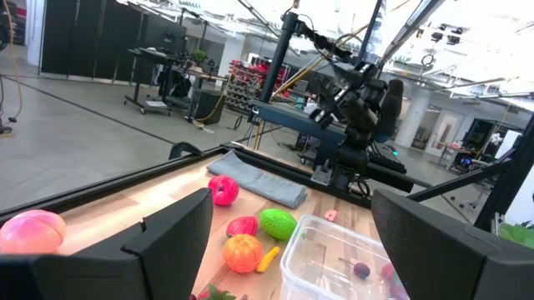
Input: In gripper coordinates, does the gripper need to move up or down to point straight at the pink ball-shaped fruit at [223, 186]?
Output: Move down.
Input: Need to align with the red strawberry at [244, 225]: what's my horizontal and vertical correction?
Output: That's 4.4 cm left and 15.7 cm down.
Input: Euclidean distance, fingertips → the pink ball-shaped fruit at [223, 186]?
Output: Around 33.4 cm, I'd say.
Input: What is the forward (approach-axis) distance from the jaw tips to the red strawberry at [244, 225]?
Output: 20.7 cm.
